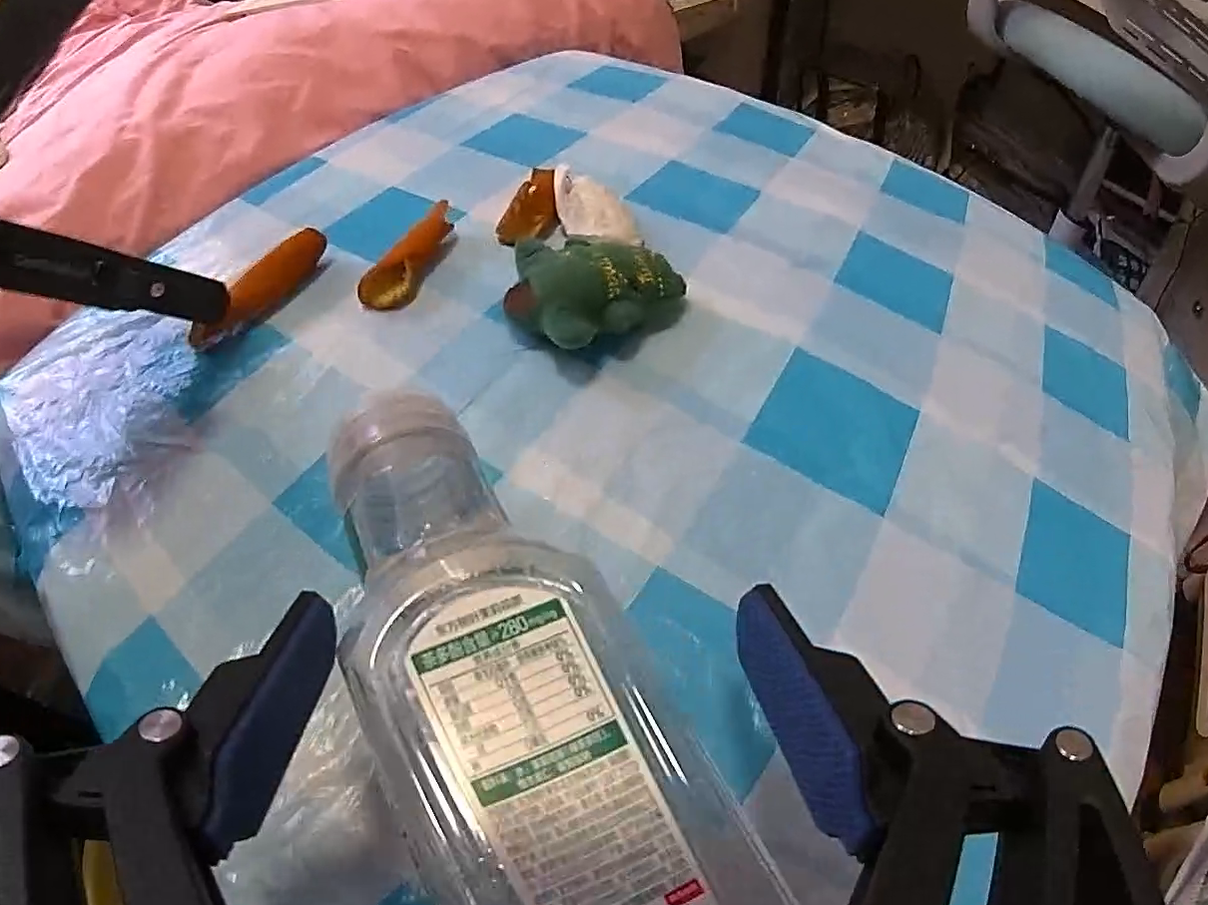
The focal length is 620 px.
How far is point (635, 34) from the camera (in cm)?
50.4
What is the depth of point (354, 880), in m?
0.118
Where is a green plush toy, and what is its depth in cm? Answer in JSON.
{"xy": [577, 290], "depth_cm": 21.2}
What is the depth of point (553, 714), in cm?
9.9
